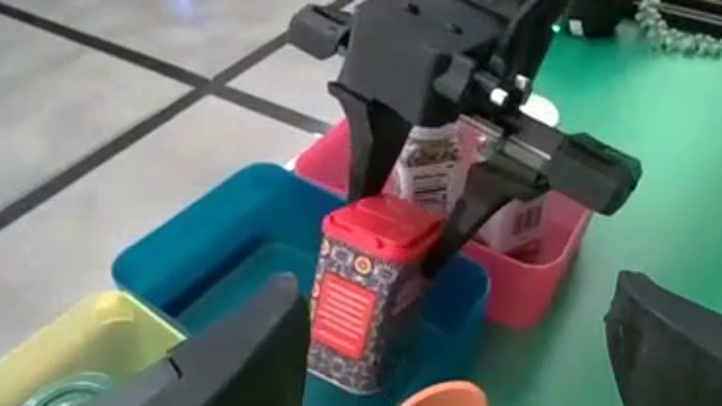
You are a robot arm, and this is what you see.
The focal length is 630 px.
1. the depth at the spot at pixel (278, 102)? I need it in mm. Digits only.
2262
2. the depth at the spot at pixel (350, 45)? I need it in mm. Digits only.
290
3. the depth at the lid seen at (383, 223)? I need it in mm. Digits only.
310
